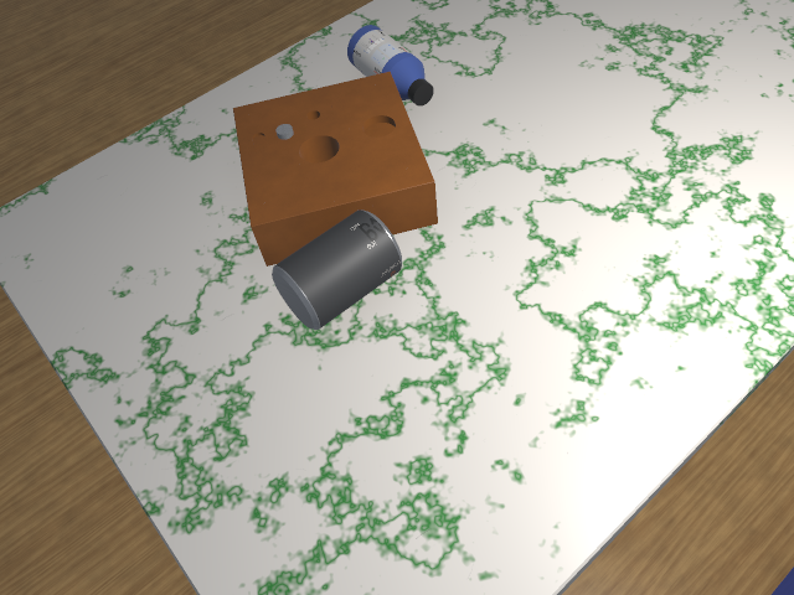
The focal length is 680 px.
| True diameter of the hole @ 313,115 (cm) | 1.6 centimeters |
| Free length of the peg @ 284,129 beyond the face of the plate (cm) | 0.7 centimeters |
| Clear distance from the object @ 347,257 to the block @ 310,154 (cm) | 0.4 centimeters |
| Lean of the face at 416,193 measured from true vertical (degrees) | 0° |
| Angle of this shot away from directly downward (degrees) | 37° |
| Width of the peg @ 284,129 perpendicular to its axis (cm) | 1.8 centimeters |
